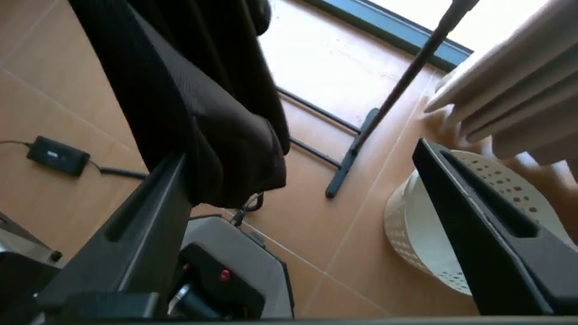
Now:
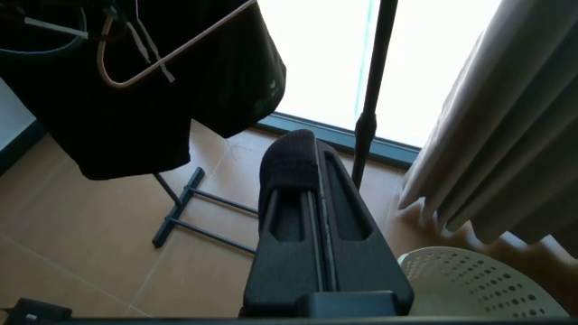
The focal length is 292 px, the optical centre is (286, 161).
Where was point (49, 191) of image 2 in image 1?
[49, 29]
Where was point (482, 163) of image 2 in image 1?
[546, 75]
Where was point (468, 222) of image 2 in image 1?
[489, 137]
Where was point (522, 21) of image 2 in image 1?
out of view
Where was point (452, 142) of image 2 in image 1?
[525, 43]
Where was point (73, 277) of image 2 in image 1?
[87, 124]
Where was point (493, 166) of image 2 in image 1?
[558, 79]
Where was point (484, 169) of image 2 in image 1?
[545, 81]
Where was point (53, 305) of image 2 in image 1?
[71, 147]
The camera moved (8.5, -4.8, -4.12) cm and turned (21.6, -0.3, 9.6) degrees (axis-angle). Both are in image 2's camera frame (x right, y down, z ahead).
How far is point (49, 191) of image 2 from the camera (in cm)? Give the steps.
Same point in image 1: (49, 29)
Lens distortion: small
Corrected for the turn = (49, 29) rotated by (-21.6, 0.3, -9.6) degrees = (58, 184)
Shift in x = 58 - 49 = 9 px, too small to triangulate
Depth ≈ 138.8 cm
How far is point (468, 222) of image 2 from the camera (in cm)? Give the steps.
Same point in image 1: (489, 137)
Lens distortion: small
Corrected for the turn = (489, 137) rotated by (-21.6, 0.3, -9.6) degrees = (497, 214)
Shift in x = 497 - 468 = 29 px
Pixels from centre = 497 - 286 = 211 px
Depth = (focal length · move right - pixels from centre · move ahead) / shift = (292 · 8.5 - 211 · (-4.12)) / 29 = (2482 - (-869.32)) / 29 = 3351.32 / 29 = 115.6 cm
